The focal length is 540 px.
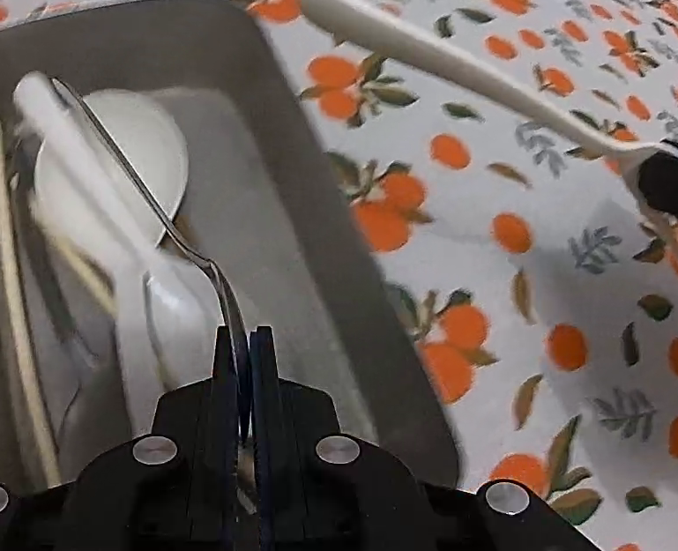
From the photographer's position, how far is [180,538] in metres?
0.069

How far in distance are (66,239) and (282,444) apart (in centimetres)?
12.6

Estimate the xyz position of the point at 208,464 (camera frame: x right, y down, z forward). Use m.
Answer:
(-0.020, 0.031, 0.082)

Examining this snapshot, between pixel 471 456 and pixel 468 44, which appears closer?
pixel 471 456

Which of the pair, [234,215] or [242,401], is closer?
[242,401]

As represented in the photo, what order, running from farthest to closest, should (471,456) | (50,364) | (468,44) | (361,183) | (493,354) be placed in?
(468,44) > (361,183) > (493,354) > (471,456) > (50,364)

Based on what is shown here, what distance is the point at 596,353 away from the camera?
22.1 cm

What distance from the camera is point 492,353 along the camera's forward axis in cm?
21.0

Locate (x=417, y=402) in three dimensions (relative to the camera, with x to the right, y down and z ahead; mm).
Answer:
(23, 36, 150)

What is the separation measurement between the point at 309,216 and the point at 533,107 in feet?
0.294

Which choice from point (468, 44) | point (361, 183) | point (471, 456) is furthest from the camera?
point (468, 44)

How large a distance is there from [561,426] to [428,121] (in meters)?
0.155

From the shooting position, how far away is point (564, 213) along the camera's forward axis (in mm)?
253

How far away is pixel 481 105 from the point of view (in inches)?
10.78

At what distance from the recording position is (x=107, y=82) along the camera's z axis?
8.24 inches

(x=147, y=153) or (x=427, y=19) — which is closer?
(x=147, y=153)

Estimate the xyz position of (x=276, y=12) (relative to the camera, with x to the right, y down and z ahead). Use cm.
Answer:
(-3.1, -14.4, 27.3)

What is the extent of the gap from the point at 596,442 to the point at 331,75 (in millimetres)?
211

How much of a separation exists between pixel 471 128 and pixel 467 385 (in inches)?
5.20

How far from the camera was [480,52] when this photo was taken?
11.67 inches

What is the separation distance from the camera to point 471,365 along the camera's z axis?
206mm

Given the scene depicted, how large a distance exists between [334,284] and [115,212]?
0.079 m

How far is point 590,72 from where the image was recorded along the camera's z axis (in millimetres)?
318
